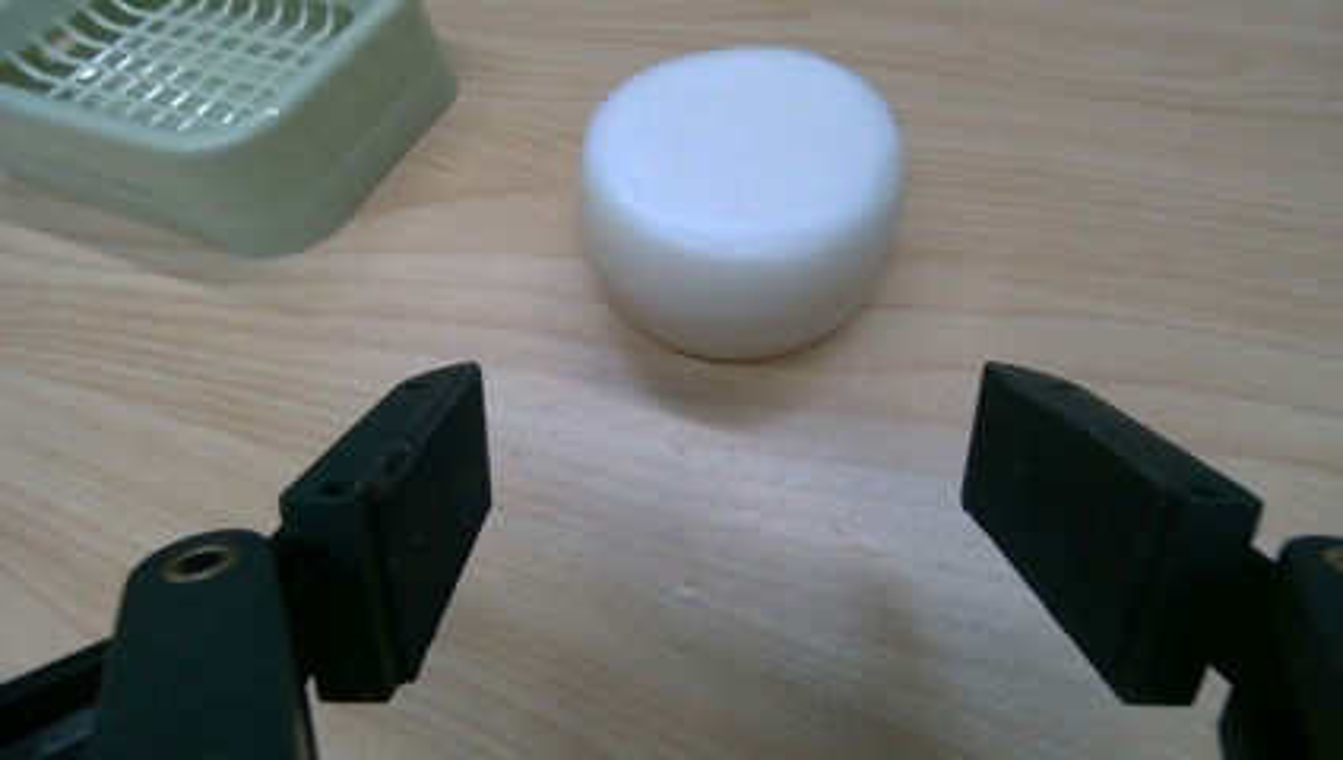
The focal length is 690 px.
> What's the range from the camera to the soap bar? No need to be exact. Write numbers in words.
one hundred twenty-four millimetres
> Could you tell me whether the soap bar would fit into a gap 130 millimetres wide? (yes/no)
yes
